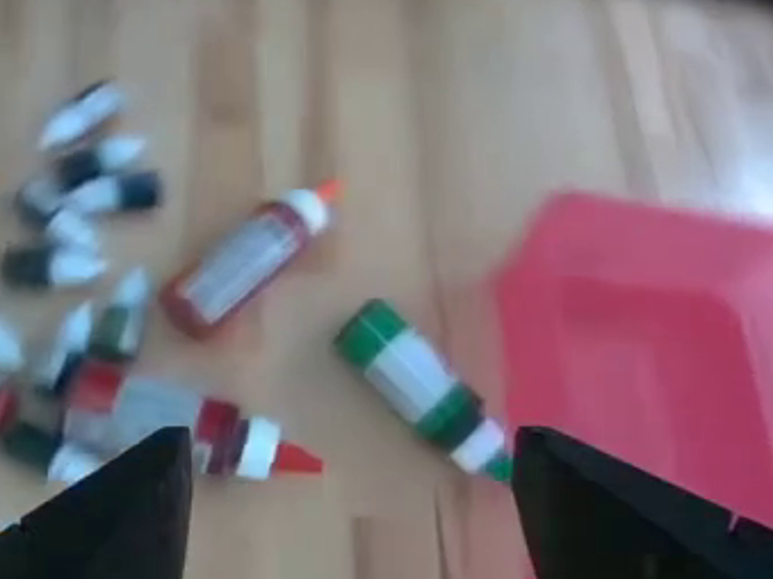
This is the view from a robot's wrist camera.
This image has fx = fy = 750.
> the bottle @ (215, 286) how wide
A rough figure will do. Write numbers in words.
three centimetres
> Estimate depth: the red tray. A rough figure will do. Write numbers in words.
forty-four centimetres
